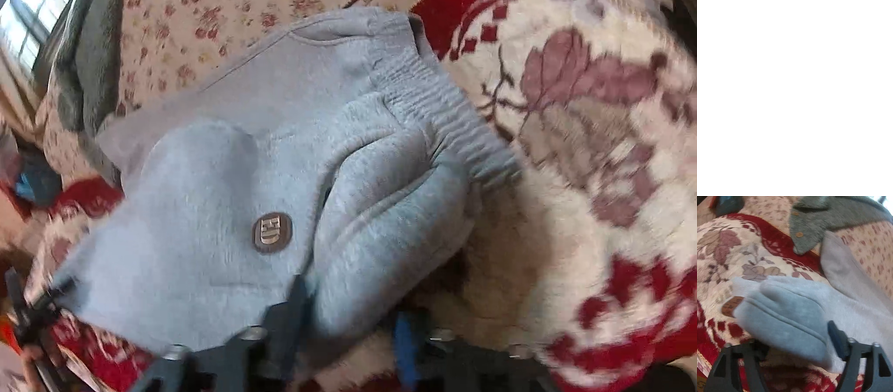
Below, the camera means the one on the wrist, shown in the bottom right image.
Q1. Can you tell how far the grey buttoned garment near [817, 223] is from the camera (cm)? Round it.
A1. 30 cm

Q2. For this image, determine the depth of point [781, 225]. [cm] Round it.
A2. 34 cm

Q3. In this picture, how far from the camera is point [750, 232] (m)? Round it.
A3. 0.26 m

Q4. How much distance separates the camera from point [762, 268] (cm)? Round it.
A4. 26 cm

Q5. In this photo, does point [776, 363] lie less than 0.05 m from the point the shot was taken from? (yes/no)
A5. no

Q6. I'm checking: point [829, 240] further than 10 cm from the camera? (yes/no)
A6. yes

